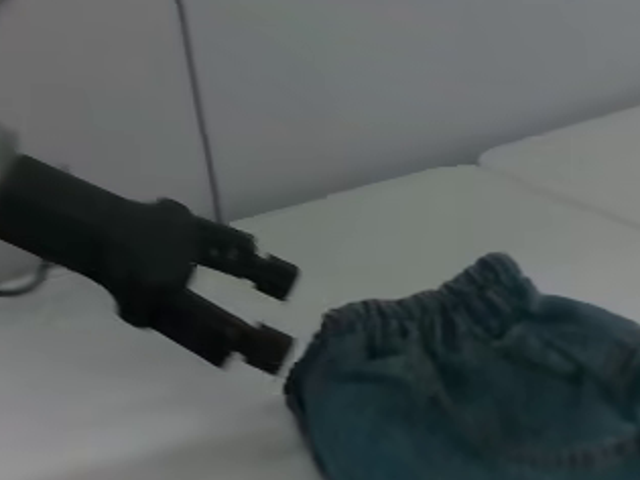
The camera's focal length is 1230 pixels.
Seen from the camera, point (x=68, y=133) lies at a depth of 33 in.
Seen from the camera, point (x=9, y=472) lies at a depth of 23 in.
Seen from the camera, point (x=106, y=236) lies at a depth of 20 in.
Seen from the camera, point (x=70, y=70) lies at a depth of 32 in.
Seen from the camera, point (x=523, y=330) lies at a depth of 24 in.
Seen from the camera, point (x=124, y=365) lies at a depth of 27 in.
